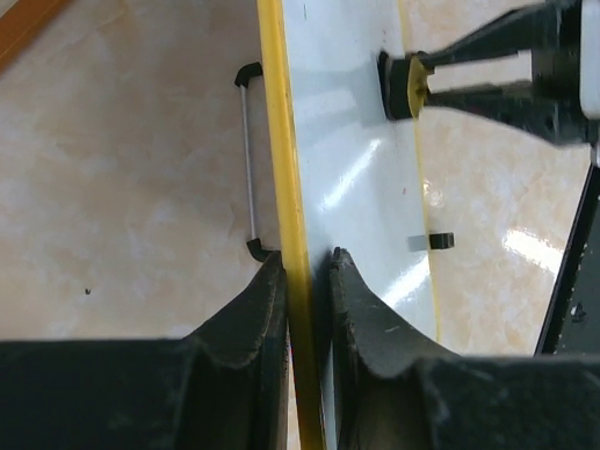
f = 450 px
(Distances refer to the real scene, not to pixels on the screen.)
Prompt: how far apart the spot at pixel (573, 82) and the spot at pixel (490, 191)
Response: Approximately 23.6cm.

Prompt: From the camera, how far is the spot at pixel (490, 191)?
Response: Approximately 41.9cm.

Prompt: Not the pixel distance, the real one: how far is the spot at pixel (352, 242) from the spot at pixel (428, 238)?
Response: Approximately 23.4cm.

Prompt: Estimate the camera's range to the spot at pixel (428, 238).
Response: Approximately 38.9cm.

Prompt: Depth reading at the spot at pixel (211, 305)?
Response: Approximately 34.7cm.

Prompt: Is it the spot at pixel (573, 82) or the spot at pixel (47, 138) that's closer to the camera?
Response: The spot at pixel (573, 82).

